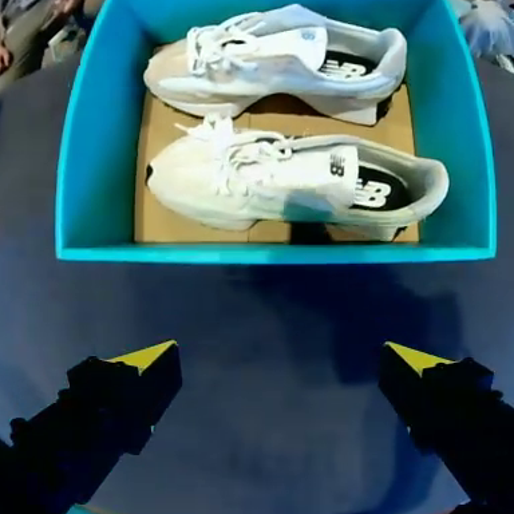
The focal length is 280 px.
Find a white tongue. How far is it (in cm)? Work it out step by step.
Pixel: (323, 170)
Opposite edges: (249, 176), (356, 176)
Size in pixels = 356 − 249 = 107 px
True size ≈ 8.6 cm
Depth = focal length × true size / size in pixels = 280 × 8.6 / 107 = 22.5 cm
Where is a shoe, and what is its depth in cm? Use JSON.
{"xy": [340, 68], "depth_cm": 26.9}
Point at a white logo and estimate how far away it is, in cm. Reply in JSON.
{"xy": [371, 193], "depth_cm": 27.8}
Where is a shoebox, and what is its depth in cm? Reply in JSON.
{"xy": [433, 90], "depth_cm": 25.7}
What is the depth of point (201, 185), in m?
0.243
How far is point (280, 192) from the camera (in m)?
0.221
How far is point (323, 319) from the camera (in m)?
0.330
